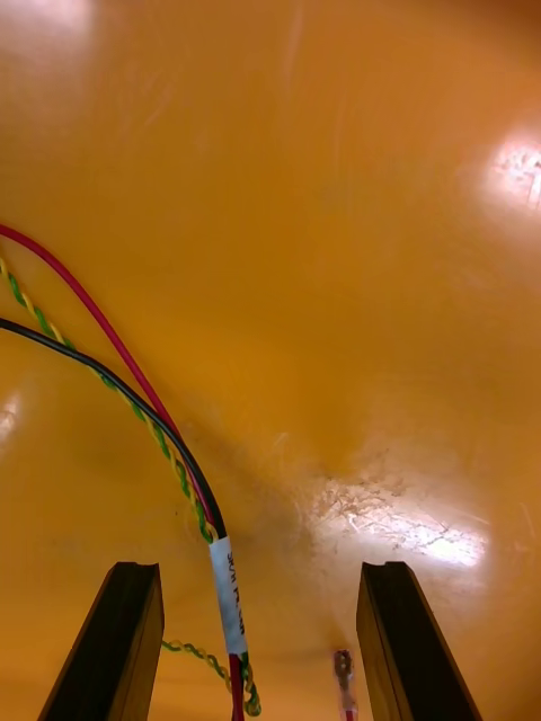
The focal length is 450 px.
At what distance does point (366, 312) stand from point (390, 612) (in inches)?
2.43

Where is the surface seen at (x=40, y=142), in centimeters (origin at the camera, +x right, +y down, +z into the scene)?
(-4.3, -4.2, 8.6)

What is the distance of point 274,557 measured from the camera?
0.130m

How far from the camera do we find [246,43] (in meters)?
0.080

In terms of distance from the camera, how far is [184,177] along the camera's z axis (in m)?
0.089

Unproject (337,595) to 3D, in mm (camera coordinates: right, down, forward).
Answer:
(24, 73, 137)

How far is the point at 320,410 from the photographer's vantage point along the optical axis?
0.111 metres

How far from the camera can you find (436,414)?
112 mm

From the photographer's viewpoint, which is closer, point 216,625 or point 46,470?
point 46,470

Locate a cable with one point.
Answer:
[228,596]

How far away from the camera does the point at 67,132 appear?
8.5cm

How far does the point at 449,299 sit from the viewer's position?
0.099 m

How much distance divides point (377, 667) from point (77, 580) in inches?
3.63

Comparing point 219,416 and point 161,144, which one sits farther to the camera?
point 219,416

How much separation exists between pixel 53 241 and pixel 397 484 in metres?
0.104

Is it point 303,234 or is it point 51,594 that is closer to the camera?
point 303,234

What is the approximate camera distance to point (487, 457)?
0.385ft

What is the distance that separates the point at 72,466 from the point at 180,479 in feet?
0.093
